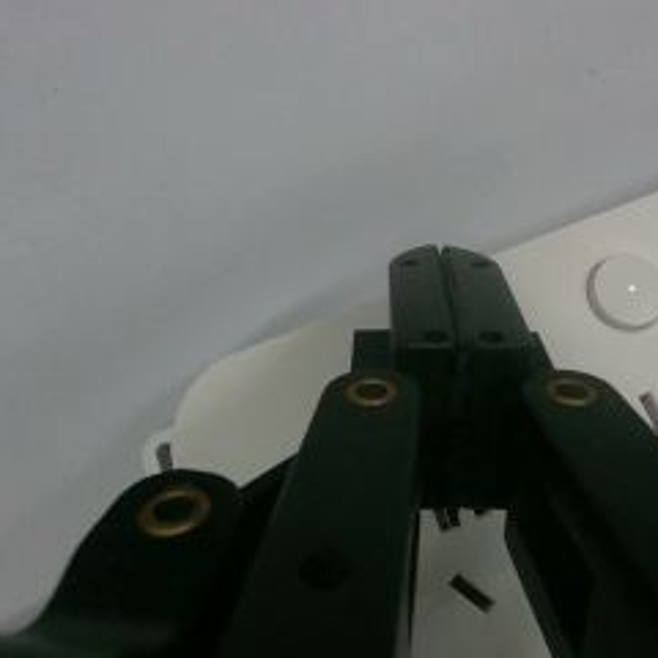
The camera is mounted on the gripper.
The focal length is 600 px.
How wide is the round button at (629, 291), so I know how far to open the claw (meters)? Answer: roughly 0.016 meters
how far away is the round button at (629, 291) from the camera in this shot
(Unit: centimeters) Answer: roughly 11.5 centimeters
